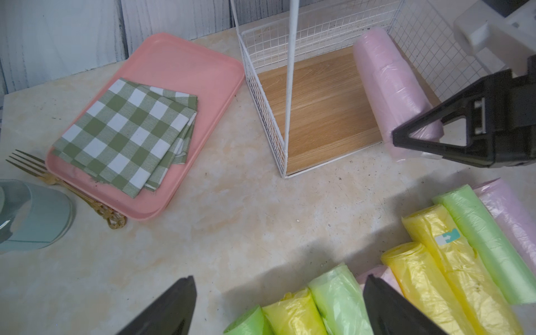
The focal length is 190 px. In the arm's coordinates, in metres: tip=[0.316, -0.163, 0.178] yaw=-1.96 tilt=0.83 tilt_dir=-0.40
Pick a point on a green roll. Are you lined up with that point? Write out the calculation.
Green roll: pixel (337, 296)
Spot straight below the gripper: (274, 265)
Error right in the picture ≈ 0.066 m
Error up in the picture ≈ -0.026 m
Picture right, in the arm's axes = (cos(yaw), sin(yaw)) = (cos(-1.96), sin(-1.96)) = (-0.379, -0.925)
Picture up, in the arm's axes = (-sin(yaw), cos(yaw)) = (0.925, -0.379)
Move = error right × picture right + error up × picture up = 0.066 × (-0.379, -0.925) + (-0.026) × (0.925, -0.379) = (-0.049, -0.051) m
Target = tip + move = (0.316, -0.163) + (-0.049, -0.051) = (0.267, -0.214) m
Length of the move = √((-0.049)² + (-0.051)²) = 0.071 m
Lined up (within 0.02 m)? 0.071 ≥ 0.02, so no
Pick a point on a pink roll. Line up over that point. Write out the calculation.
Pink roll: pixel (399, 101)
Spot straight below the gripper: (274, 265)
Error right in the picture ≈ 0.139 m
Error up in the picture ≈ 0.159 m
Picture right, in the arm's axes = (cos(yaw), sin(yaw)) = (cos(-1.96), sin(-1.96)) = (-0.379, -0.925)
Picture up, in the arm's axes = (-sin(yaw), cos(yaw)) = (0.925, -0.379)
Move = error right × picture right + error up × picture up = 0.139 × (-0.379, -0.925) + 0.159 × (0.925, -0.379) = (0.094, -0.189) m
Target = tip + move = (0.316, -0.163) + (0.094, -0.189) = (0.410, -0.352) m
Length of the move = √(0.094² + (-0.189)²) = 0.211 m
Lined up to begin with (within 0.02 m)? 0.211 ≥ 0.02, so no
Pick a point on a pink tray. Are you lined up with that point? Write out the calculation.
Pink tray: pixel (170, 63)
Spot straight below the gripper: (274, 265)
Error right in the picture ≈ -0.193 m
Error up in the picture ≈ 0.329 m
Picture right, in the arm's axes = (cos(yaw), sin(yaw)) = (cos(-1.96), sin(-1.96)) = (-0.379, -0.925)
Picture up, in the arm's axes = (-sin(yaw), cos(yaw)) = (0.925, -0.379)
Move = error right × picture right + error up × picture up = -0.193 × (-0.379, -0.925) + 0.329 × (0.925, -0.379) = (0.377, 0.054) m
Target = tip + move = (0.316, -0.163) + (0.377, 0.054) = (0.693, -0.109) m
Length of the move = √(0.377² + 0.054²) = 0.381 m
Lined up (within 0.02 m)? 0.381 ≥ 0.02, so no
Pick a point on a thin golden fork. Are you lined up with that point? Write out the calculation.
Thin golden fork: pixel (116, 220)
Spot straight below the gripper: (274, 265)
Error right in the picture ≈ -0.224 m
Error up in the picture ≈ 0.056 m
Picture right, in the arm's axes = (cos(yaw), sin(yaw)) = (cos(-1.96), sin(-1.96)) = (-0.379, -0.925)
Picture up, in the arm's axes = (-sin(yaw), cos(yaw)) = (0.925, -0.379)
Move = error right × picture right + error up × picture up = -0.224 × (-0.379, -0.925) + 0.056 × (0.925, -0.379) = (0.137, 0.186) m
Target = tip + move = (0.316, -0.163) + (0.137, 0.186) = (0.453, 0.023) m
Length of the move = √(0.137² + 0.186²) = 0.231 m
Lined up (within 0.02 m)? 0.231 ≥ 0.02, so no
